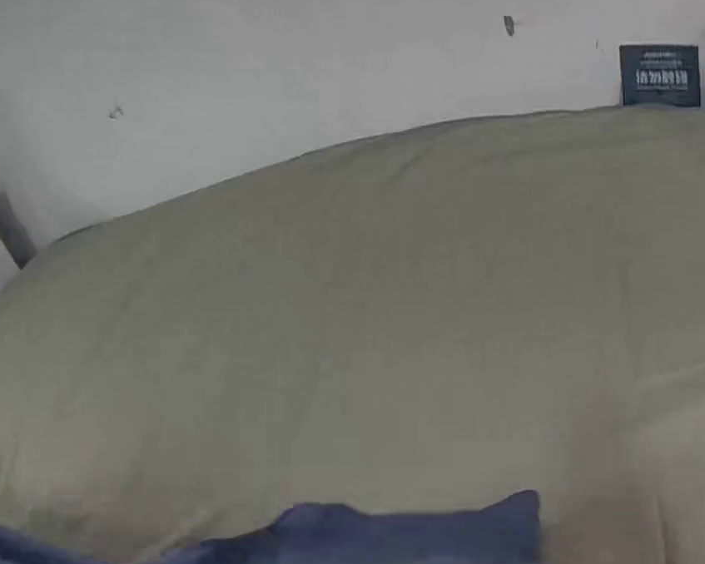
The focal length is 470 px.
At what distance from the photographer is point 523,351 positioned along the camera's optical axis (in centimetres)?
34.5

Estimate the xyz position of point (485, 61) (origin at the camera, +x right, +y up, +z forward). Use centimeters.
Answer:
(24.9, 47.9, 92.6)

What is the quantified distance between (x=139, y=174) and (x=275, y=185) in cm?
59.7

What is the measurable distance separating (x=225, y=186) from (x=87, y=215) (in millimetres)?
647

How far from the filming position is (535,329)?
36.0 centimetres

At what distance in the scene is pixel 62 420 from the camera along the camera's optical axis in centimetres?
51.1

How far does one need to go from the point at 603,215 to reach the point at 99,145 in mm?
1303

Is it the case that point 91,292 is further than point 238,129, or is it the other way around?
point 238,129

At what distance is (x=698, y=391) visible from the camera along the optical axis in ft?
0.839

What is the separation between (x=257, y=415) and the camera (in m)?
0.392

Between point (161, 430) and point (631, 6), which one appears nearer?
point (161, 430)

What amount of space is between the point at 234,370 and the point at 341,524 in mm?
220

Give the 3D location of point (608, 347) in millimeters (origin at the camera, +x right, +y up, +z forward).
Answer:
(191, -44, 317)

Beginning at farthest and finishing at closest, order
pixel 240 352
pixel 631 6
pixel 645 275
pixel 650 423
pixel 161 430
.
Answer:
pixel 631 6, pixel 240 352, pixel 161 430, pixel 645 275, pixel 650 423

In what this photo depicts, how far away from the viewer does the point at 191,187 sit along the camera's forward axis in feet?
4.152

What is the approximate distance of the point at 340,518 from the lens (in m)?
0.279

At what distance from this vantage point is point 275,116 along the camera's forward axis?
1.101 m

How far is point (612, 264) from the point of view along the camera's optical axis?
391mm

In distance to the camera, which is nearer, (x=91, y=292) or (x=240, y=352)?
(x=240, y=352)

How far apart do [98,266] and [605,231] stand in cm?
93.9

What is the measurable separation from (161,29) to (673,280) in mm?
1187

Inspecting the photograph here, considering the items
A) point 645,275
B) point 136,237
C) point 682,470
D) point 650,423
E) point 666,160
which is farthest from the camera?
point 136,237

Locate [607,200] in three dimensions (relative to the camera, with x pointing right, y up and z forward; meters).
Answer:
(0.283, 0.106, 0.489)
